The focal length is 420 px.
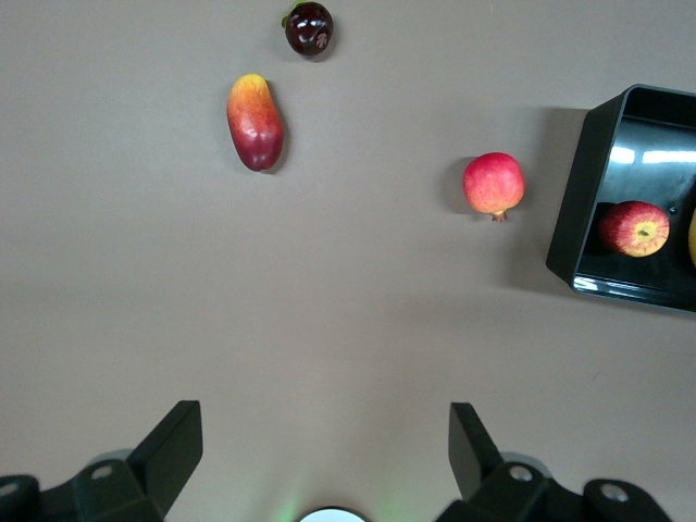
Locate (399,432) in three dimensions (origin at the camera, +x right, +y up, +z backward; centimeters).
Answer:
(7.7, -26.5, -66.8)

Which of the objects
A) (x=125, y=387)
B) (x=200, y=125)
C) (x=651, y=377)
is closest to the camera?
(x=200, y=125)

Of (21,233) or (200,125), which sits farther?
(21,233)

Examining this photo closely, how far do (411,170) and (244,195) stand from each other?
240 mm

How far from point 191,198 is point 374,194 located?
26.4 centimetres

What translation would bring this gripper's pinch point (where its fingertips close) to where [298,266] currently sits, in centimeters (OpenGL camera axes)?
(-6.8, 6.0, -45.8)

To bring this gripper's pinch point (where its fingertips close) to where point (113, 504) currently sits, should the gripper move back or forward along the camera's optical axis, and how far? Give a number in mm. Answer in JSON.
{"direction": "back", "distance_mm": 74}

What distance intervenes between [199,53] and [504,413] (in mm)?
688

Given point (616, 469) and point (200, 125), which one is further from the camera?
point (616, 469)

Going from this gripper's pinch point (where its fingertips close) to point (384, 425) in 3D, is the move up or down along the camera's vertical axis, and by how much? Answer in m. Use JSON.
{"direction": "down", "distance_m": 0.191}

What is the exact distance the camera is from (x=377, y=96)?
56.7 centimetres

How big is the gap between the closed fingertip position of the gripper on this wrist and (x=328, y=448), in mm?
567

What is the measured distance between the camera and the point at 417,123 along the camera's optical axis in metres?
0.572

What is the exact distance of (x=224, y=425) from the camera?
2.235ft

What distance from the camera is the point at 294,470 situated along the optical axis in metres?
0.691

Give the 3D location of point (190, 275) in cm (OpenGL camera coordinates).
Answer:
(-24.2, -1.5, -63.3)

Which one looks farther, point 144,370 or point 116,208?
point 144,370

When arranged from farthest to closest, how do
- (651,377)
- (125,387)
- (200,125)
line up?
(125,387) → (651,377) → (200,125)

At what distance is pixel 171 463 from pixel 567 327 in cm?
62.0

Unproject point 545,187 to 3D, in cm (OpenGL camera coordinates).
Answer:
(26.9, 10.8, -58.2)

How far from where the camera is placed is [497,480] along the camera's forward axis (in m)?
0.104

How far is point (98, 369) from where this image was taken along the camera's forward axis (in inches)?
26.46

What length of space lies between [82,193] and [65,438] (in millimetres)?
415

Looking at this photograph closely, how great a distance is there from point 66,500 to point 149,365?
0.629m

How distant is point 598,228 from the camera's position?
58.7 cm

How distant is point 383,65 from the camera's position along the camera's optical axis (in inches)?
22.02

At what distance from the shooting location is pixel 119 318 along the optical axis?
0.653 metres
